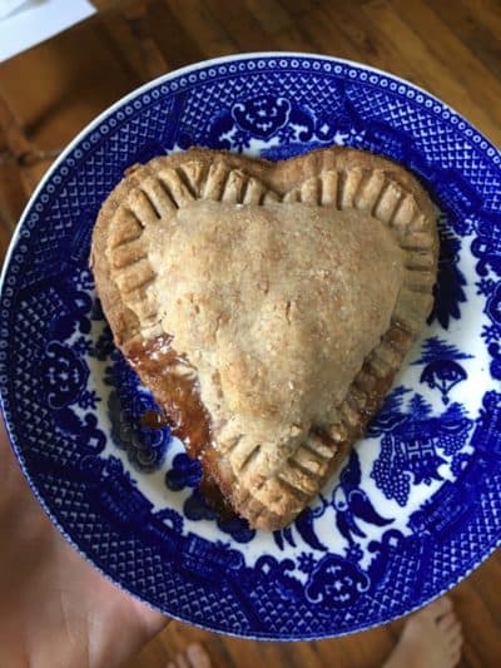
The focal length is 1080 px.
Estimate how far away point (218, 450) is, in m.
0.337
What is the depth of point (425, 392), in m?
0.356
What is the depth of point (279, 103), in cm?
35.8
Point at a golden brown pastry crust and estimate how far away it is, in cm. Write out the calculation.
Location: (272, 302)
Edges: (219, 152), (328, 475)
Size in pixels = sqrt((328 - 219)^2 + (475 - 152)^2) = 341 px
Actual size ≈ 10.5 cm
Distance from the camera = focal length * actual size / size in pixels = 1080 * 10.5 / 341 = 33.3 cm
